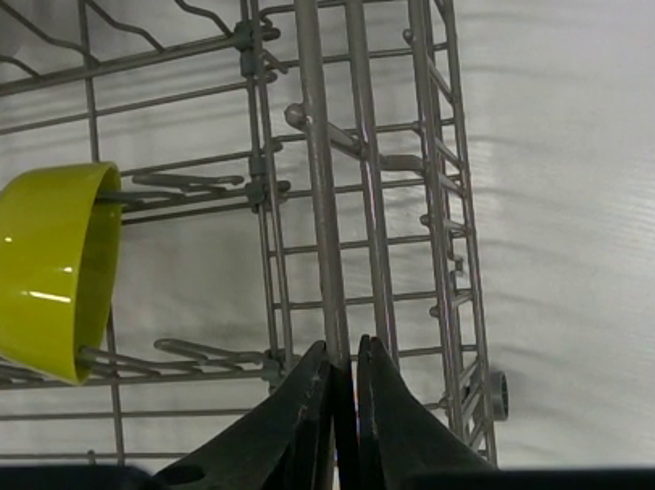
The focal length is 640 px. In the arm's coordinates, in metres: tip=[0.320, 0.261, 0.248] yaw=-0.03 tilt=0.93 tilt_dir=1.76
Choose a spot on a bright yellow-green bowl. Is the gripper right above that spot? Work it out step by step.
Bright yellow-green bowl: pixel (41, 263)
Going straight down, the gripper lands at: (471, 313)
Offset right in the image ≈ -0.168 m
Offset up in the image ≈ 0.026 m
Image right, in the arm's axes = (cos(yaw), sin(yaw)) = (cos(-0.03), sin(-0.03)) = (1.000, -0.030)
Image up, in the arm's axes = (-sin(yaw), cos(yaw)) = (0.030, 1.000)
Move = offset right · image right + offset up · image up = -0.168 · (1.000, -0.030) + 0.026 · (0.030, 1.000) = (-0.167, 0.031) m
New position = tip + move = (0.320, 0.261) + (-0.167, 0.031) = (0.153, 0.292) m
Length of the move = √((-0.167)² + 0.031²) = 0.170 m
Lined up (within 0.02 m)? 0.170 ≥ 0.02, so no
